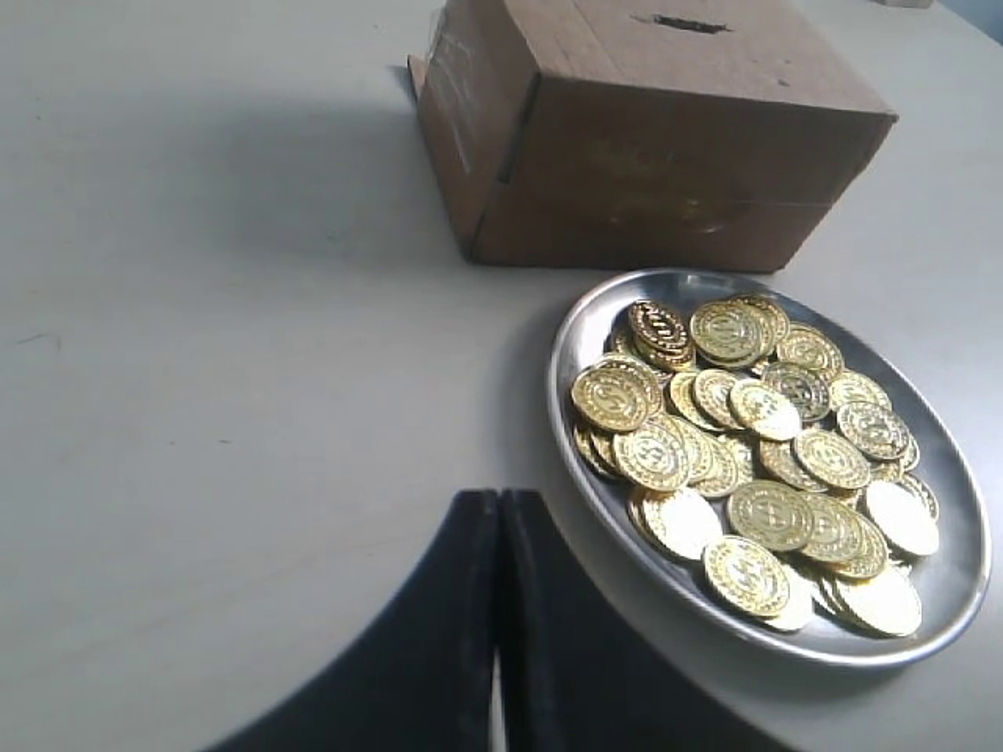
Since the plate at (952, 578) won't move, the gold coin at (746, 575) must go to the right in the image to meet it.
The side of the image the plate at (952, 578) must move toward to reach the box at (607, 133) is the left.
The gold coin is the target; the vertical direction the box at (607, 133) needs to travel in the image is down.
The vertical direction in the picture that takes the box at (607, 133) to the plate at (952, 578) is down.
